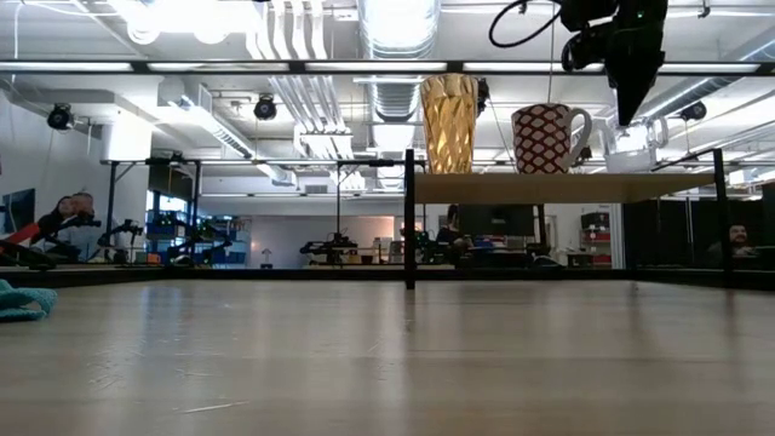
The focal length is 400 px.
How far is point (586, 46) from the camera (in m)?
0.540
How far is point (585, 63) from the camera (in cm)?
58.2
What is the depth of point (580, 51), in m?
0.552
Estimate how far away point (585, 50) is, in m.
0.551
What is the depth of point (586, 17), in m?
0.580
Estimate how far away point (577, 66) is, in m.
0.585
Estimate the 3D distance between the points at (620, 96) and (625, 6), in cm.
11.6
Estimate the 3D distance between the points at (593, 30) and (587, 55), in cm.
3.2
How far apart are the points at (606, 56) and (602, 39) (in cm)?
5.7
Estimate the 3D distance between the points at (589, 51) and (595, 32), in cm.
2.7
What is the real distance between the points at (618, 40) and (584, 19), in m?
0.143
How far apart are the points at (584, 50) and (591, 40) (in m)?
0.020
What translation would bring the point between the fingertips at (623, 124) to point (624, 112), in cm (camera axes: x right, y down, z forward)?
-0.4, -1.4, -0.9
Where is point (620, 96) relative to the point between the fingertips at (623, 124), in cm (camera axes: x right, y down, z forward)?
-1.1, -3.5, -1.2
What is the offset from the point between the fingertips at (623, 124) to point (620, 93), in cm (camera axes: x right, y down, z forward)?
-1.1, -3.8, -1.3
